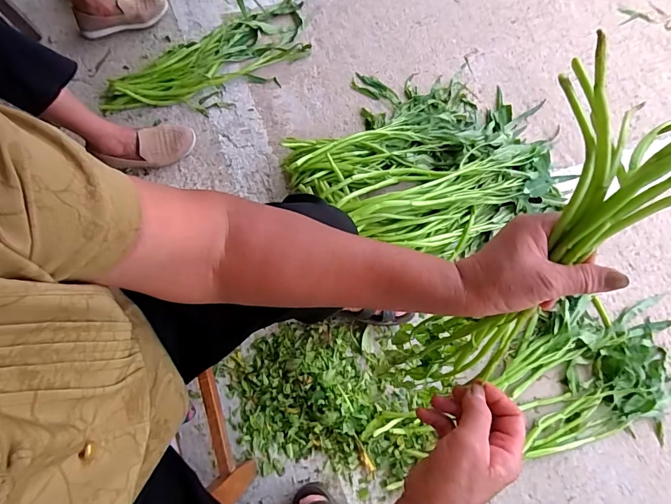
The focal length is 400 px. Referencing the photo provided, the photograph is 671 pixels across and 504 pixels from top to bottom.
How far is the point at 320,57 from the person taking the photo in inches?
39.73

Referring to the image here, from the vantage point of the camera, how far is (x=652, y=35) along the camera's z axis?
1.036m

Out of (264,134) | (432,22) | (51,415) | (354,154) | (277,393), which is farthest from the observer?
(432,22)

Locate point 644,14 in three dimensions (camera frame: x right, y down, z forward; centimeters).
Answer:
(84.0, -64.5, 105.6)

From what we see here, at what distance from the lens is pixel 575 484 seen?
0.697 metres

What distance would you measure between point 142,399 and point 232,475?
36.0 cm

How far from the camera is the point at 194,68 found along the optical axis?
97.0 cm

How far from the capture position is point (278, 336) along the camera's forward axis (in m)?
0.783

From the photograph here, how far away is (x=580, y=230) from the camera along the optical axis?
0.885 feet

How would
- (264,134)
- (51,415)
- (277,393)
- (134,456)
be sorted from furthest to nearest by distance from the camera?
(264,134), (277,393), (134,456), (51,415)

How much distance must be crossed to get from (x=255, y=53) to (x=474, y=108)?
1.848 feet

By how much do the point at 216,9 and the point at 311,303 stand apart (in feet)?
3.505

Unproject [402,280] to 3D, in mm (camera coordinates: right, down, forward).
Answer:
(49, 21, 292)

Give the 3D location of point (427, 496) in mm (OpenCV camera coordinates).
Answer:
(66, 176, 286)

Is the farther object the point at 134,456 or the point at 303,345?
the point at 303,345

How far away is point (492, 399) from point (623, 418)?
579 millimetres

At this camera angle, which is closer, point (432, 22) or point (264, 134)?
point (264, 134)

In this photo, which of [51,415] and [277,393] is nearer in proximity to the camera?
[51,415]

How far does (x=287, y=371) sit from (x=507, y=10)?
1.094 meters

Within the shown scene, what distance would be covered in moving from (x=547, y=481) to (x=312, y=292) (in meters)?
0.662

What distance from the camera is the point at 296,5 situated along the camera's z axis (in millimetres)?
1064

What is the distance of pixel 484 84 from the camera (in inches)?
38.01

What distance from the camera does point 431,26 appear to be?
1030 mm
